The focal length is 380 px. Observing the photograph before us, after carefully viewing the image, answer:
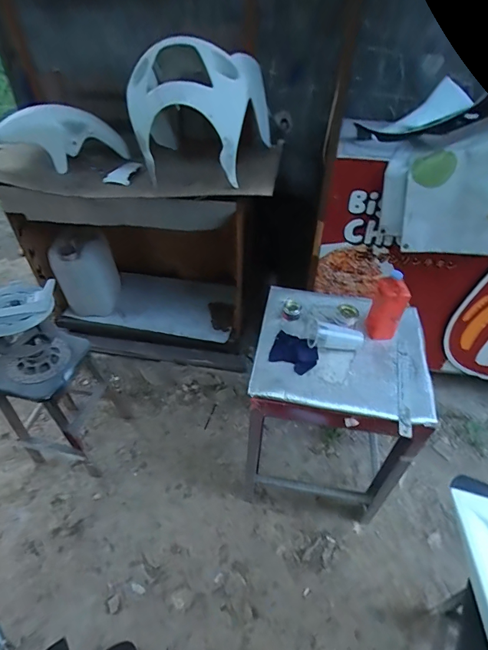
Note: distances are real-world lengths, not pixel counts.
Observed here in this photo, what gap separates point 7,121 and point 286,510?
1.756 meters

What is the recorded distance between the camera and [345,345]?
114.0cm

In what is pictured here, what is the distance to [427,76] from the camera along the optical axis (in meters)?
1.395

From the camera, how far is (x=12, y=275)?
2.471m

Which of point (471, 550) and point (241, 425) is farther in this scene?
point (241, 425)

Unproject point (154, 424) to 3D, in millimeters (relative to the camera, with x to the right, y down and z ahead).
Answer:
(-426, 473, 1816)

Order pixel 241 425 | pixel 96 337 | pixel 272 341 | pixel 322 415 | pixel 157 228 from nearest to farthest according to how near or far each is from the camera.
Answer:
pixel 322 415, pixel 272 341, pixel 157 228, pixel 241 425, pixel 96 337

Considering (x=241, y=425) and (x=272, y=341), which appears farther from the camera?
(x=241, y=425)

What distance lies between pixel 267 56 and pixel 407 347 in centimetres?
120.2

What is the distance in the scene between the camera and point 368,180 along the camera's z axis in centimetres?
124.9

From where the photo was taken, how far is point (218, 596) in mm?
1321

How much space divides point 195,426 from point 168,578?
23.82 inches

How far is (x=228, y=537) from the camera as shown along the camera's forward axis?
1.446m

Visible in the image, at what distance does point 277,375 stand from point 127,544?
936 mm

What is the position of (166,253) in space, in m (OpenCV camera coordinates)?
(-0.356, -0.329, 1.753)

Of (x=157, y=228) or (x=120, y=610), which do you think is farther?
(x=157, y=228)

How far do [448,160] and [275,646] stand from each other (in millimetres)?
1579

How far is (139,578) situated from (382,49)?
2057mm

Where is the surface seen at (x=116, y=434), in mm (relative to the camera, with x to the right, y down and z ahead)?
(-611, 526, 1823)

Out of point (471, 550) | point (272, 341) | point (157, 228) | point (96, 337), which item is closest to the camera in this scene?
point (471, 550)

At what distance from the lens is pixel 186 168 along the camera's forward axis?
1.285 meters

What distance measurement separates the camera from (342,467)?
5.468 ft

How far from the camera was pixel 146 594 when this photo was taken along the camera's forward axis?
131.4 centimetres
